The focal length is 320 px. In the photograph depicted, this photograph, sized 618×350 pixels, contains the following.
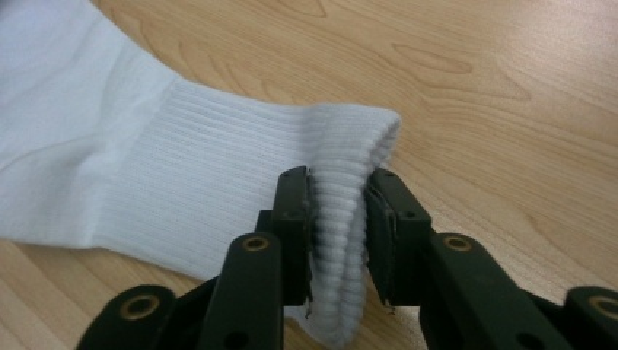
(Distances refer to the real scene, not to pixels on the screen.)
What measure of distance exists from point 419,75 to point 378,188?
0.078 metres

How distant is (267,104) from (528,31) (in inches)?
4.84

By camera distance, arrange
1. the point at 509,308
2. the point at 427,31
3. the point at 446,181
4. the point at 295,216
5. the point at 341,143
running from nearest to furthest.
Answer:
the point at 509,308, the point at 295,216, the point at 341,143, the point at 446,181, the point at 427,31

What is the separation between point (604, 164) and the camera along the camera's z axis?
0.116m

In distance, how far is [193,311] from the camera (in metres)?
0.062

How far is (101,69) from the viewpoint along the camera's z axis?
0.145 meters

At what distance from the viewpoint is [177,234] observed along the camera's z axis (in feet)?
0.380

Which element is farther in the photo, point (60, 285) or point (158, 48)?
point (158, 48)

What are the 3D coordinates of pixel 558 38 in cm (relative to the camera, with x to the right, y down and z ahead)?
(11.1, -6.0, 14.0)

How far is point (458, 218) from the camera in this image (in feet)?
0.371

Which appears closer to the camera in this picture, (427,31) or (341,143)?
(341,143)

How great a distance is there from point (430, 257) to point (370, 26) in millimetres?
123

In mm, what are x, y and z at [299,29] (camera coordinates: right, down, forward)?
(-4, -71, 156)

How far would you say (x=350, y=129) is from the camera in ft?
0.323

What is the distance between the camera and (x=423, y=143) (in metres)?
0.126

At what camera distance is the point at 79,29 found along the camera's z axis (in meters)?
0.157

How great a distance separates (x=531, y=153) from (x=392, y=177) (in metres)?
0.069

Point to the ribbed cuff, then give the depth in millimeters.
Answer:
[182,159], 128 millimeters
